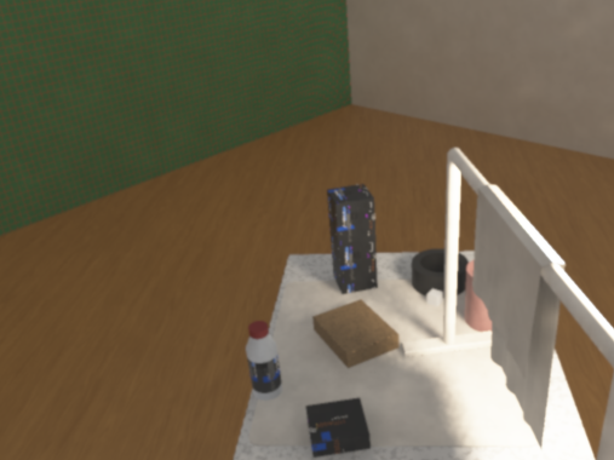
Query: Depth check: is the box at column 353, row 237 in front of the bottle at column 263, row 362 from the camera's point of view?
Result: no
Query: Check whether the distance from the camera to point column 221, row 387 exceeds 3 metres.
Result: no
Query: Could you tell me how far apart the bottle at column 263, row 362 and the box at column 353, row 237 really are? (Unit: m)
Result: ~0.34 metres
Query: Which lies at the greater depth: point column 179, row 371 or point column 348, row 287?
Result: point column 179, row 371
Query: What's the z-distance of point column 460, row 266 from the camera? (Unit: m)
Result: 1.22 metres or so.
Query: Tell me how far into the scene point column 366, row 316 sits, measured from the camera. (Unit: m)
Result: Estimated at 1.13 metres.
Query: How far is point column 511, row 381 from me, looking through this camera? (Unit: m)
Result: Approximately 0.81 metres.
